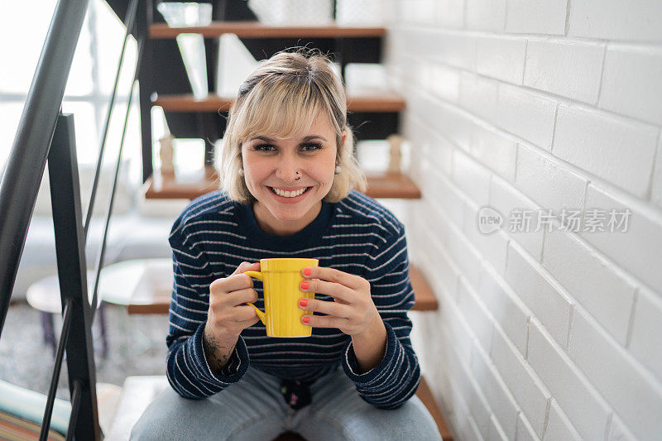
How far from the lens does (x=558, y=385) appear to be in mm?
1010

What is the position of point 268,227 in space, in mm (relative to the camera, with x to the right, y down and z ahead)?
(-140, 15, 1372)

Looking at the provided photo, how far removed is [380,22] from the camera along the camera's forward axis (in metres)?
2.79

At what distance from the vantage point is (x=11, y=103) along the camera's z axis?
4.80 metres

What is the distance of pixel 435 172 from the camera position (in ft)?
5.89

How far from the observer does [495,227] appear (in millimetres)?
1293

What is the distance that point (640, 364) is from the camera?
0.77 m

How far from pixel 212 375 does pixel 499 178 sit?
0.70 metres

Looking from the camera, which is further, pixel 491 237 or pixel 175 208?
pixel 175 208

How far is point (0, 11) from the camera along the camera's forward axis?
4.53 metres

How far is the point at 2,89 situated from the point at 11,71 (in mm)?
160

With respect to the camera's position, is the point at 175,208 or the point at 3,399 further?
the point at 175,208

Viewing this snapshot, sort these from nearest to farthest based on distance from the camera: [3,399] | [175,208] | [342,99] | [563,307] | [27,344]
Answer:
[563,307] → [342,99] → [3,399] → [27,344] → [175,208]

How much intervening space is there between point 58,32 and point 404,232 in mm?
817

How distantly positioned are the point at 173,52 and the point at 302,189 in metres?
1.21

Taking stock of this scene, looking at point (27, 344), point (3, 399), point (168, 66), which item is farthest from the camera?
point (27, 344)

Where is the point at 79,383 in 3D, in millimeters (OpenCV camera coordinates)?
(-572, 371, 1399)

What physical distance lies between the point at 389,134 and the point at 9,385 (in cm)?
148

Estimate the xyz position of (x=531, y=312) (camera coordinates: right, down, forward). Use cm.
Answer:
(36, 17, 111)

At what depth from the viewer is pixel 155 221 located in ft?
15.1

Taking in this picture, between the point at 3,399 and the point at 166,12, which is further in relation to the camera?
the point at 166,12

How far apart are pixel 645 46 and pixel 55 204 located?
110 cm

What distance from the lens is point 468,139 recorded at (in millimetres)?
1467
